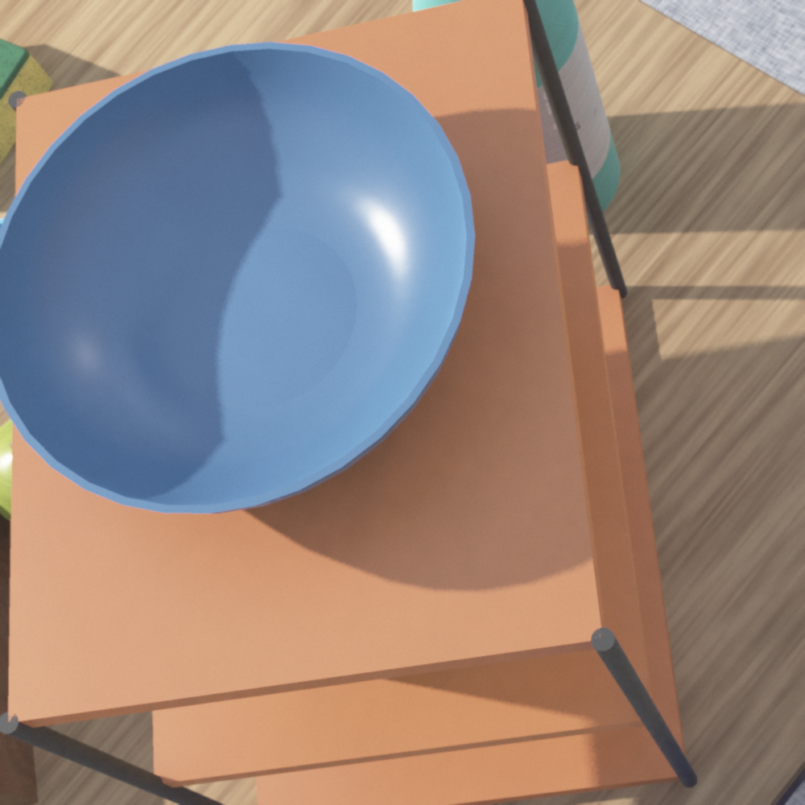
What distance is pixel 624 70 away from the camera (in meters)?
1.007

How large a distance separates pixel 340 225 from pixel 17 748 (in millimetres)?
409

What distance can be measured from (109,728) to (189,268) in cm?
35.7

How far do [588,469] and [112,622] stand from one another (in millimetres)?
234

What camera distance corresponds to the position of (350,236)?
66.4 centimetres

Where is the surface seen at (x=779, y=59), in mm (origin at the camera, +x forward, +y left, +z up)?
(2043, -451, 410)

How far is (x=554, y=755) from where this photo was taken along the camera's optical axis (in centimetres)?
85.9

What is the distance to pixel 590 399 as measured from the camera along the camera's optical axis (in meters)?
0.771

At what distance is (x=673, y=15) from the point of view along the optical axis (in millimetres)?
2102

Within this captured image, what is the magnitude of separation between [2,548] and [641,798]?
0.388m

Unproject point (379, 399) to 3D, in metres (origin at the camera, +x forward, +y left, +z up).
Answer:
(0.624, 0.008, 0.001)

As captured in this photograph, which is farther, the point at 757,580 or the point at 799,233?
the point at 799,233

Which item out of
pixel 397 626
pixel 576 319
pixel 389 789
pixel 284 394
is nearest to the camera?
pixel 397 626

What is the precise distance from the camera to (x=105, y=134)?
0.668m

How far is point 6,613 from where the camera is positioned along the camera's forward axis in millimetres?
961

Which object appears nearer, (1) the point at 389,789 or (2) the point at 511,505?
(2) the point at 511,505

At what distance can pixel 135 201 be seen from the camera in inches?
26.76

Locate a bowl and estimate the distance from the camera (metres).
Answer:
(232, 278), 0.671 metres
